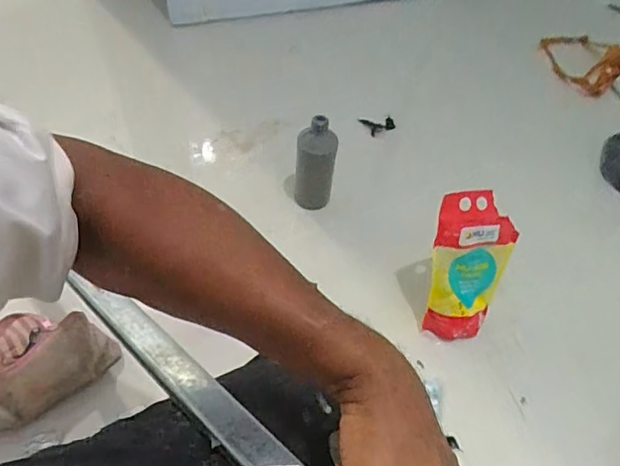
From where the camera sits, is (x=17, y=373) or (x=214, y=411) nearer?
(x=214, y=411)

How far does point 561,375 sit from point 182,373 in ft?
2.508

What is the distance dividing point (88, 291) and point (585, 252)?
1.050m

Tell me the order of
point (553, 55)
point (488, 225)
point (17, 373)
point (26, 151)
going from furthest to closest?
point (553, 55) → point (488, 225) → point (17, 373) → point (26, 151)

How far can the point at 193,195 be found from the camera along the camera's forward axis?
33.7cm

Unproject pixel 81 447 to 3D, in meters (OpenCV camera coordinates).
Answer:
(-0.181, 0.169, 0.402)

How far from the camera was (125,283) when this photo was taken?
33.8 cm

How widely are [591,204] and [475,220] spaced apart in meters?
0.521

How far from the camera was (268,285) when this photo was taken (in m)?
0.320

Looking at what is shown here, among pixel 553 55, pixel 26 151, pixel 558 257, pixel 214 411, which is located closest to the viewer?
pixel 26 151

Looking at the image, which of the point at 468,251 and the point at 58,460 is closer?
the point at 58,460

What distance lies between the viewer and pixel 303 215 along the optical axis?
1031 mm

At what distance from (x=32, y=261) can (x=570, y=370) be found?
93.7cm

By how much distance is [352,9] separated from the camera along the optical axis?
1548 millimetres

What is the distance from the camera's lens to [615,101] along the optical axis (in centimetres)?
130.8

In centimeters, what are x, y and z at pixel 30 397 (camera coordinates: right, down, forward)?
(-39.2, 23.1, 71.3)

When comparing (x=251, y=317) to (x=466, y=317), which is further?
(x=466, y=317)

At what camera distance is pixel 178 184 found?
34.4cm

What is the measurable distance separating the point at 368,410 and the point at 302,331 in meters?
0.061

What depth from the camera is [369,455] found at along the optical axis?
11.23 inches

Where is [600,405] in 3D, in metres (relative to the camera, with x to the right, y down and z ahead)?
(0.508, 0.301, 0.889)

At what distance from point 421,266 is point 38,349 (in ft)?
2.086

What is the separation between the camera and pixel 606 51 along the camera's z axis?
1316 millimetres
